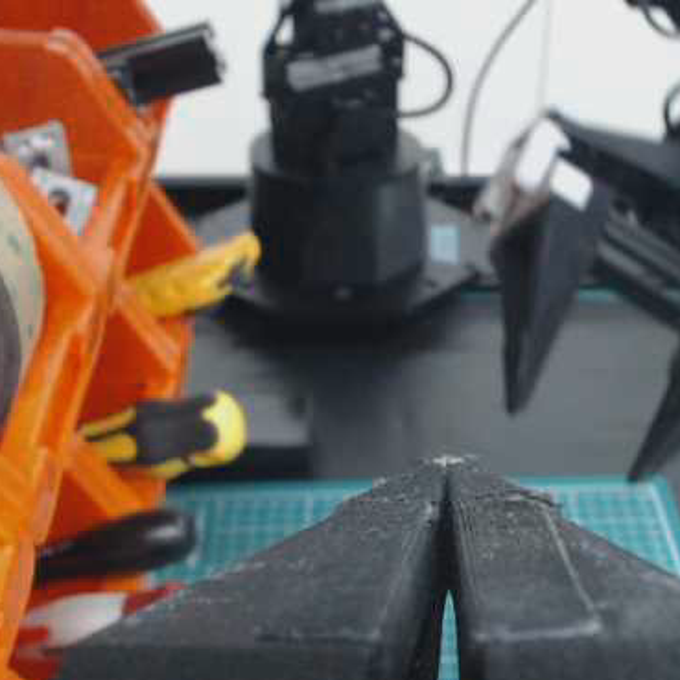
### narrower than 2 inches, the screwdriver @ (164, 437)? Write 1 for yes and 0 for no.
1

### Tell me how long the screwdriver @ (164, 437) is, end to end. In inches, please.
Roughly 2.0 inches

